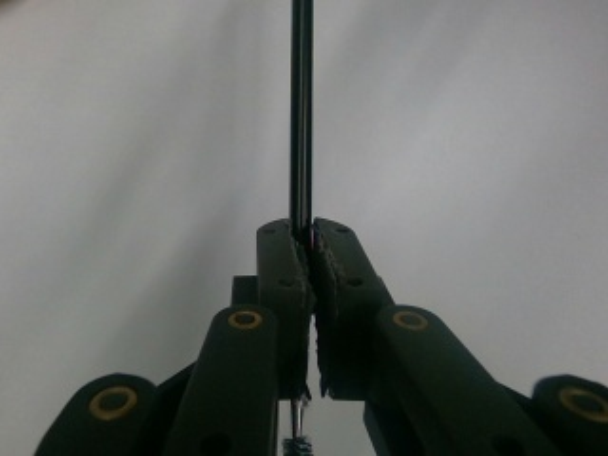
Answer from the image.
| the point at [278, 166] vs the stick seen at [301, 114] farther | the point at [278, 166] |
| dist the point at [82, 206] to the stick seen at [301, 114] | 100 mm |
| the point at [377, 99] distance from viewpoint | 165 mm |
| camera depth of the point at [472, 318] | 162 mm |
| camera depth of the point at [82, 206] | 148 mm |
| the point at [584, 171] distance from lens | 173 mm |
| the point at [145, 57] depth | 156 mm |
